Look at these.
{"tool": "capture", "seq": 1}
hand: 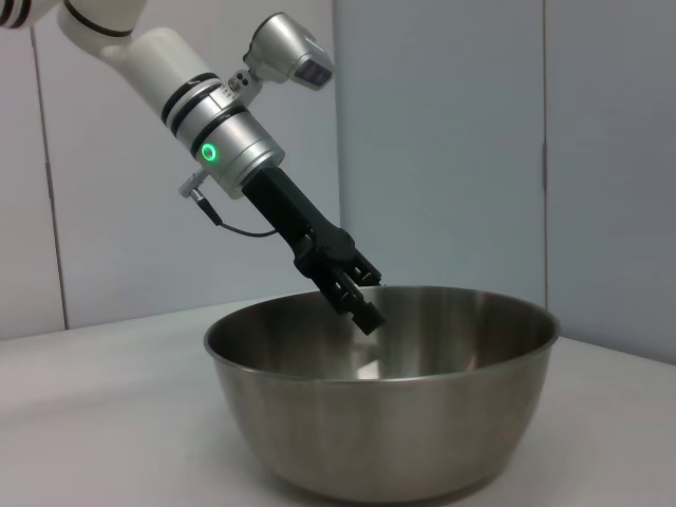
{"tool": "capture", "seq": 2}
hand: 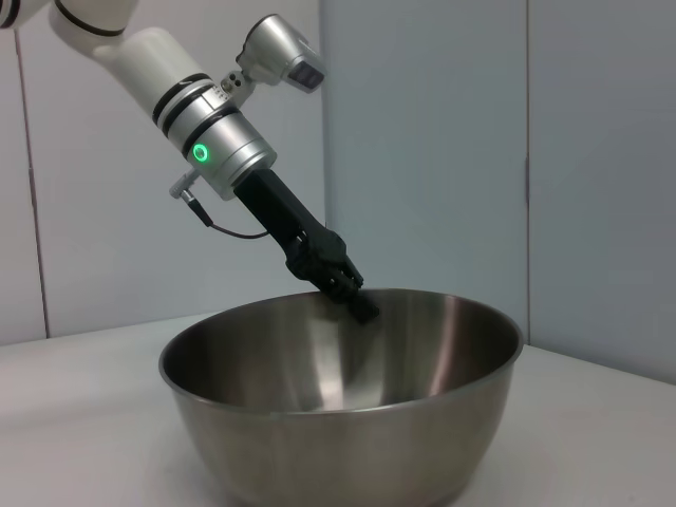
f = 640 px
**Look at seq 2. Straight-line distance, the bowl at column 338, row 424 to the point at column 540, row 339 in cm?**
38.8 cm

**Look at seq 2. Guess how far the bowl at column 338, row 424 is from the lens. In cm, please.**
27.7 cm

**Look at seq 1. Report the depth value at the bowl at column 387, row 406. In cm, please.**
29.4 cm

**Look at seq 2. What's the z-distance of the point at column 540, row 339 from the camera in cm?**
61.5 cm

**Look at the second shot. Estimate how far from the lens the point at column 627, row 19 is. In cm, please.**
50.7 cm

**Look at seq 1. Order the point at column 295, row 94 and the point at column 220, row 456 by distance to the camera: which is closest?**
The point at column 220, row 456

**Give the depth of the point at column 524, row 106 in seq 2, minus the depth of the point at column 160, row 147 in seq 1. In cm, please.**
-21.7 cm

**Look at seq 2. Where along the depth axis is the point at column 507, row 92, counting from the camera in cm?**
62.5 cm

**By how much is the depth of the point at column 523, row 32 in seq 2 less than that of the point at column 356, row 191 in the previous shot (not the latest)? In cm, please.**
33.1 cm

